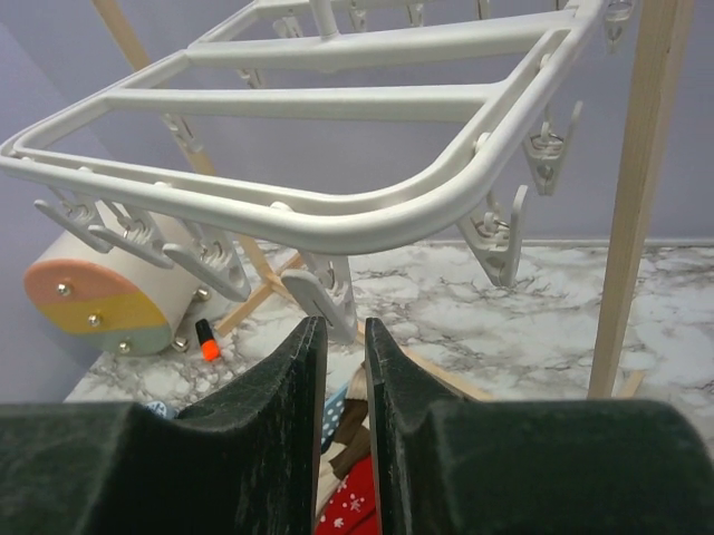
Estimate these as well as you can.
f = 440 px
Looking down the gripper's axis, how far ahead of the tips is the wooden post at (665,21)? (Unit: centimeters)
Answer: 9.0 cm.
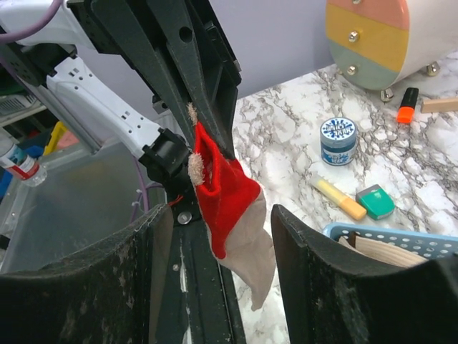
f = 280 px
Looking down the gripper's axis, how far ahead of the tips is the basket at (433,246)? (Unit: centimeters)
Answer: 7.5 cm.
